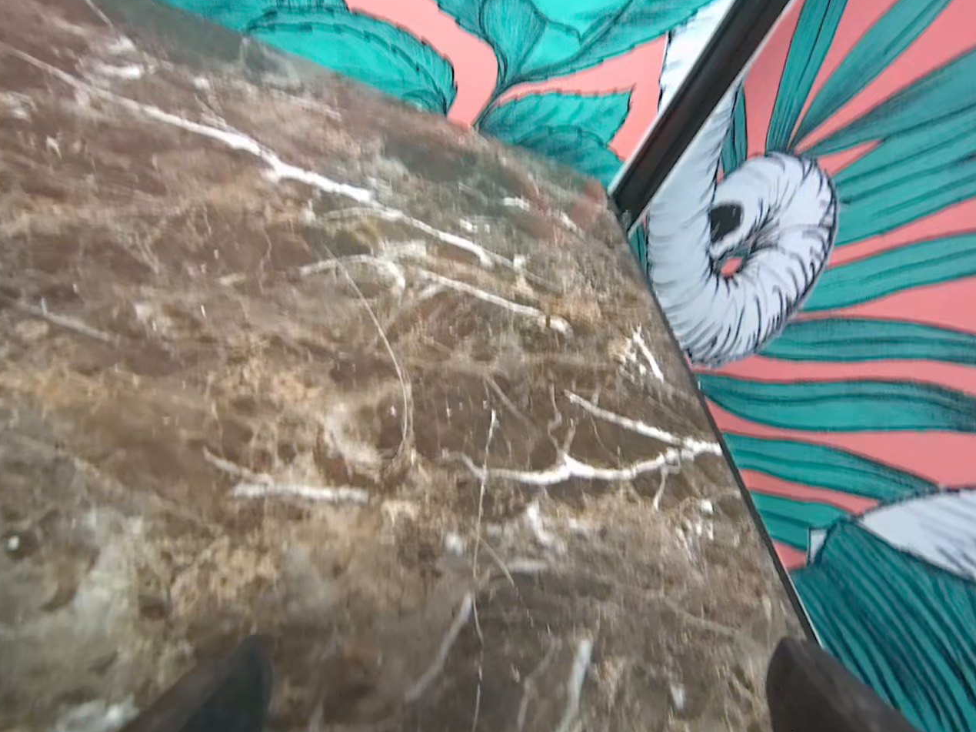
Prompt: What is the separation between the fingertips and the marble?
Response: The fingertips are 18.1 cm from the marble.

